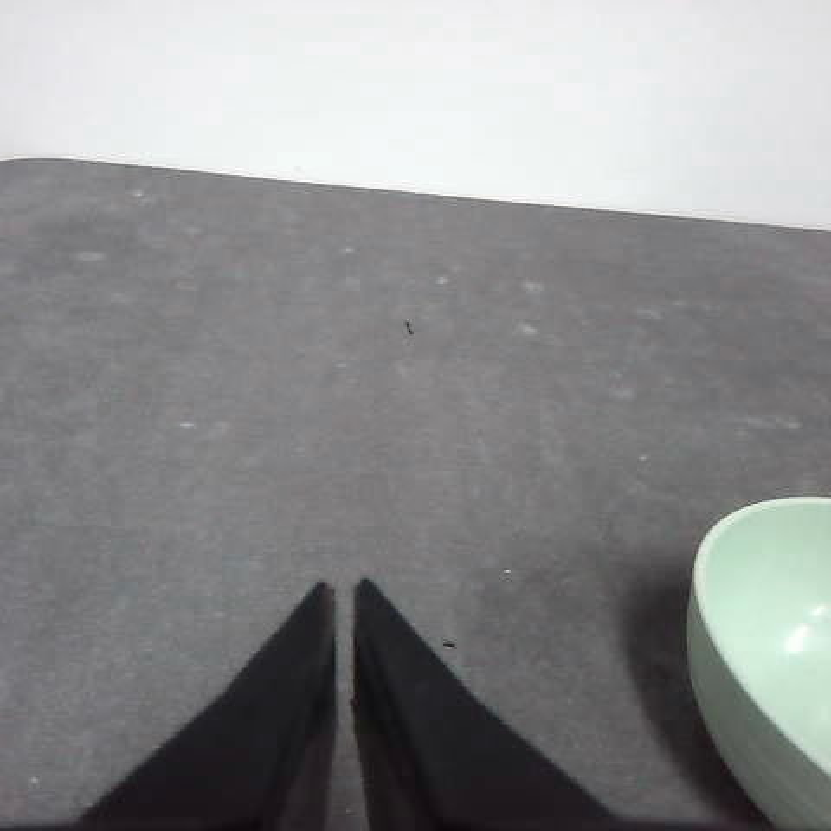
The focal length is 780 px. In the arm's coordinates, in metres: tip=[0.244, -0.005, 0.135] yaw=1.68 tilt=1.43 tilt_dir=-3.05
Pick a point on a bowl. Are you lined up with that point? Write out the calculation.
Bowl: at (788, 592)
Where the gripper would land if it went straight down: below the image
Gap right in the image ≈ 0.161 m
Gap up in the image ≈ 0.115 m
Image right, in the arm's axes = (cos(yaw), sin(yaw)) = (cos(1.68), sin(1.68)) = (-0.109, 0.994)
Image up, in the arm's axes = (-sin(yaw), cos(yaw)) = (-0.994, -0.109)
Move = gap right × image right + gap up × image up = 0.161 × (-0.109, 0.994) + 0.115 × (-0.994, -0.109) = (-0.132, 0.147) m
Goal = tip + move = (0.244, -0.005) + (-0.132, 0.147) = (0.112, 0.142) m
Length of the move = √((-0.132)² + 0.147²) = 0.198 m
Lined up (within 0.02 m)? 0.198 ≥ 0.02, so no
